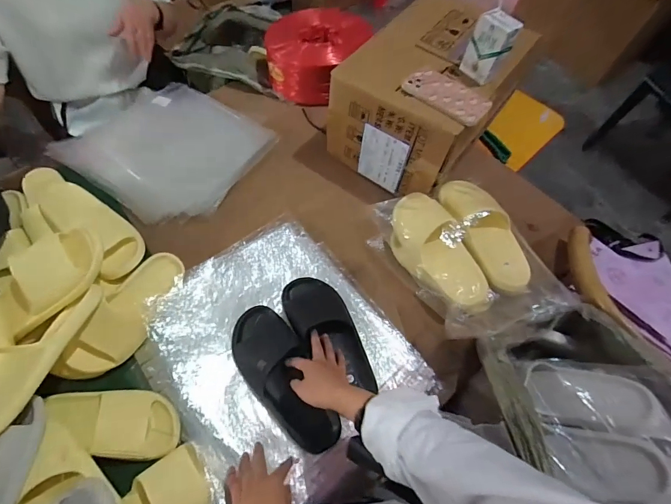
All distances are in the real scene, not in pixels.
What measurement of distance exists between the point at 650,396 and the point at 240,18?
1.378 metres

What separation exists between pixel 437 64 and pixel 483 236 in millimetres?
350

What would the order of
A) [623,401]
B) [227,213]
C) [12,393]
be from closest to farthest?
[12,393], [623,401], [227,213]

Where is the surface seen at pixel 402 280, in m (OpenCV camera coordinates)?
(0.135, 0.058, 0.757)

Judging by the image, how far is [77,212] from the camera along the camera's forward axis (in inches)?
26.76

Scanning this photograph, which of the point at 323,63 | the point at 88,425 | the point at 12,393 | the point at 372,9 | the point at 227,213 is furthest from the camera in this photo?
the point at 372,9

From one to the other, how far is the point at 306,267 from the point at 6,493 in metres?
0.549

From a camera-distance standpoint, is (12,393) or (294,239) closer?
(12,393)

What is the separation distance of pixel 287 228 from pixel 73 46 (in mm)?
743

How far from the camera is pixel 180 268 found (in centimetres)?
70.5

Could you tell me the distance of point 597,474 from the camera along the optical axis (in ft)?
1.883

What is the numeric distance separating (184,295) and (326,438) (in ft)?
1.179

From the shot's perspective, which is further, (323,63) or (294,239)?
(323,63)

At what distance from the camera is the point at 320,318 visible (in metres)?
0.672

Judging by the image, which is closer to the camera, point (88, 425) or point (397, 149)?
point (88, 425)

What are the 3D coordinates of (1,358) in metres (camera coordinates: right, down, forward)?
(-0.469, 0.150, 0.488)

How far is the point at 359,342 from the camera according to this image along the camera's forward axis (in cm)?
68.1

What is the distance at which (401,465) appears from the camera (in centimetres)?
40.5

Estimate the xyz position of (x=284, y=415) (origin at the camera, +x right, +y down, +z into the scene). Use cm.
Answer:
(-8.7, 27.5, 61.3)

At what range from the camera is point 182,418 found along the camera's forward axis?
0.596 m

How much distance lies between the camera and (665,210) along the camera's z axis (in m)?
1.569

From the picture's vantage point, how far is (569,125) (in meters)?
1.939

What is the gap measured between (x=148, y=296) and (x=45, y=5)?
2.499 feet
